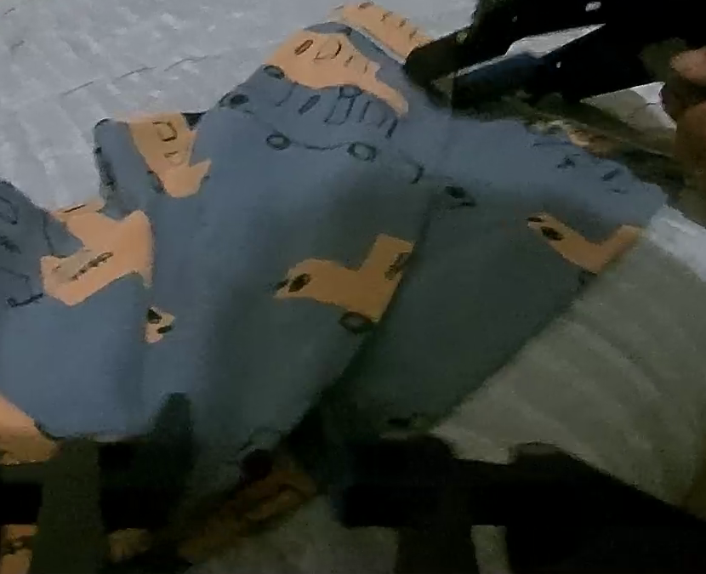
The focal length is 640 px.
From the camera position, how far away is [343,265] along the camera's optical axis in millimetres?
195

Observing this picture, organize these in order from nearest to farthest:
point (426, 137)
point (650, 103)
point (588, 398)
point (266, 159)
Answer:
point (588, 398)
point (266, 159)
point (426, 137)
point (650, 103)

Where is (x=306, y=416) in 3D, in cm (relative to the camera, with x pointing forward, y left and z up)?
(15.4, 1.1, -3.2)

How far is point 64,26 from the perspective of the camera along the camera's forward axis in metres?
0.41

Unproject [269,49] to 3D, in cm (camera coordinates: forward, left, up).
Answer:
(39.6, 5.3, 15.7)

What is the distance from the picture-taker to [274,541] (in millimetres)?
132

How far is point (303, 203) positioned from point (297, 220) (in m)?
0.01

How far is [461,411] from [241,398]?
5.9cm

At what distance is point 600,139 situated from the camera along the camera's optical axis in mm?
277

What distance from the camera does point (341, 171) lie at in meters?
0.23

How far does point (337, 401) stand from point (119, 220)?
0.362 ft

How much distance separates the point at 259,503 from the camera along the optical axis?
0.14 m

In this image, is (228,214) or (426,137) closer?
(228,214)

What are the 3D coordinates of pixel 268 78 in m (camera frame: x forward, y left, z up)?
(0.264, 0.035, 0.091)

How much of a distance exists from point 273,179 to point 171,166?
4.1 cm

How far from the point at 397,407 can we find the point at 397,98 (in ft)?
0.52

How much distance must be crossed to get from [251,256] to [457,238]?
0.237 feet

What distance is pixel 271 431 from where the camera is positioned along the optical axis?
0.15m

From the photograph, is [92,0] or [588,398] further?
[92,0]

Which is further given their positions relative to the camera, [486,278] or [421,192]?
[421,192]

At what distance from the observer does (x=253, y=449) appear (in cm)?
14.3

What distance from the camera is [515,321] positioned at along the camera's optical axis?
0.19 metres

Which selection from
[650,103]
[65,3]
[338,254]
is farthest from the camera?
[65,3]
